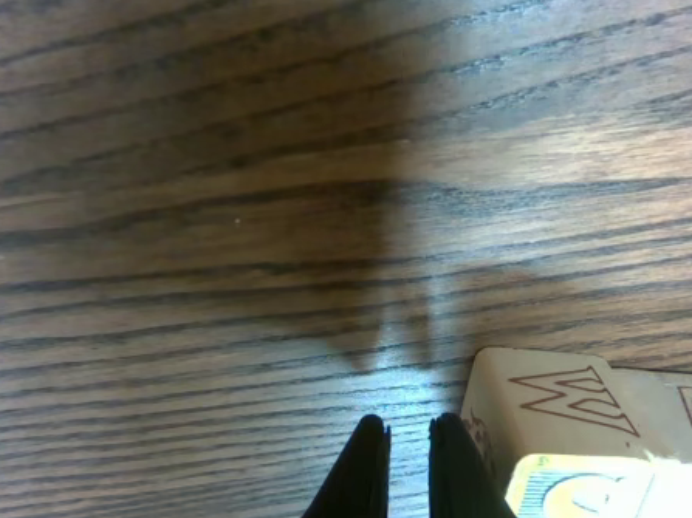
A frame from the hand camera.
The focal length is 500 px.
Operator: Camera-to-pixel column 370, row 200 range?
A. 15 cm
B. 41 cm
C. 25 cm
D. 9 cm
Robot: D. 9 cm
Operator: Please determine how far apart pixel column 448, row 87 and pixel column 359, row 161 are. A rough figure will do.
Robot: 2 cm
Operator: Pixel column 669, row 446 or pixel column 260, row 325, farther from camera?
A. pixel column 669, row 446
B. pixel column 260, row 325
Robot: B. pixel column 260, row 325
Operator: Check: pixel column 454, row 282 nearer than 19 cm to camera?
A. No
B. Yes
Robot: B. Yes
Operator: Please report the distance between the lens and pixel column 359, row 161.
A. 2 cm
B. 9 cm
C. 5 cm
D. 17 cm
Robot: B. 9 cm
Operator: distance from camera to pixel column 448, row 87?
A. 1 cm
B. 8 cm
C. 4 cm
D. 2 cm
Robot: B. 8 cm
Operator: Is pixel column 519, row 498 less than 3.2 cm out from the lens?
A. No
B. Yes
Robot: A. No
